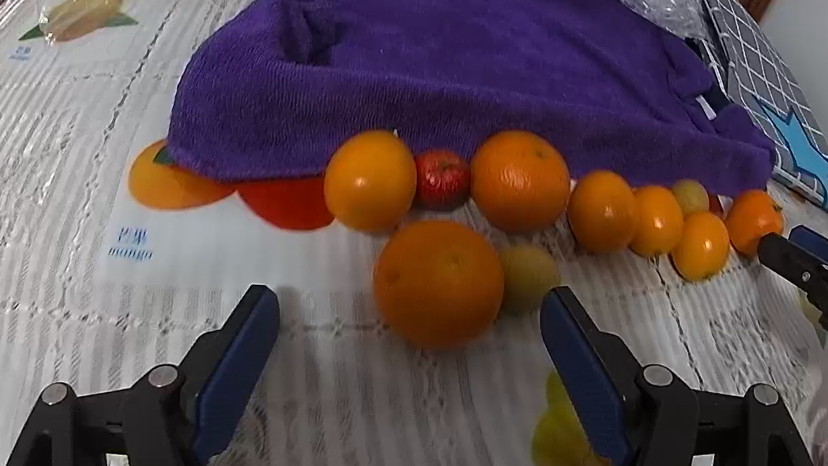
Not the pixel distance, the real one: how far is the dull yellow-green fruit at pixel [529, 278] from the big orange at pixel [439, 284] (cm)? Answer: 3.8 centimetres.
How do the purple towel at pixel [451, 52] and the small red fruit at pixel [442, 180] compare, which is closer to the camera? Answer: The small red fruit.
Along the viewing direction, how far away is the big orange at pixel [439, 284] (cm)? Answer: 11.0 centimetres.
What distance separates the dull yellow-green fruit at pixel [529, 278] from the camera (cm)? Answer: 13.1 centimetres.
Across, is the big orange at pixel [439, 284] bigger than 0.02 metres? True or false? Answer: True.
